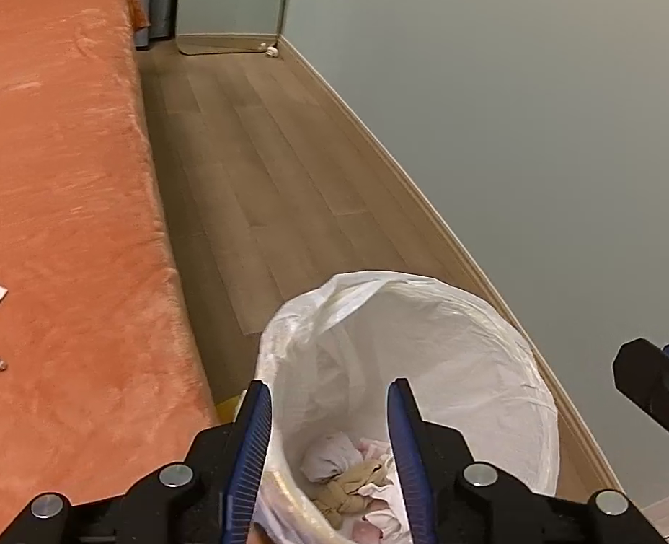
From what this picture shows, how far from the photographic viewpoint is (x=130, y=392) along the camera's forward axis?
0.295 meters

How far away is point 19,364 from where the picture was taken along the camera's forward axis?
0.908 feet

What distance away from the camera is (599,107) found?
722 millimetres

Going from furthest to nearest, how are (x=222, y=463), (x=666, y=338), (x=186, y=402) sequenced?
(x=666, y=338), (x=186, y=402), (x=222, y=463)

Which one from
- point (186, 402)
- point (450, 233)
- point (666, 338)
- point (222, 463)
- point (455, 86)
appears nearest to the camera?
point (222, 463)

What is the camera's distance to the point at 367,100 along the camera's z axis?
55.57 inches

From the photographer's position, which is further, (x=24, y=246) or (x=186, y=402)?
(x=24, y=246)

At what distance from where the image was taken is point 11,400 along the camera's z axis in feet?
0.843

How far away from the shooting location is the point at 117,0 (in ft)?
2.761

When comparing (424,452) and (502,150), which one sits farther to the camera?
(502,150)

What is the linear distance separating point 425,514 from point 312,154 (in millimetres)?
1383

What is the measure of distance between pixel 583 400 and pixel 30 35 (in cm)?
141.6

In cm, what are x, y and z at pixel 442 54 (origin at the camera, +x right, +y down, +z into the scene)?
(28.9, -58.0, 106.4)

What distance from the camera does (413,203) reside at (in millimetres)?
1280

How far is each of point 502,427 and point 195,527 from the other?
37.6cm

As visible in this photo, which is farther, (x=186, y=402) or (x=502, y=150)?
(x=502, y=150)

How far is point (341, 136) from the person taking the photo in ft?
4.926

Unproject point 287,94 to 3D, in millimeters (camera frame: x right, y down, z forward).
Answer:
(-181, -685, 1622)

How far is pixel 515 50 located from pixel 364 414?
2.795ft

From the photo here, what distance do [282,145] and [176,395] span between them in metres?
1.184

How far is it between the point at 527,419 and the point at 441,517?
329 mm

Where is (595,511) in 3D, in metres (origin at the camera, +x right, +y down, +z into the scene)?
(0.049, 0.044, 0.064)

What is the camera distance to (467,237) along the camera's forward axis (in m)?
1.144
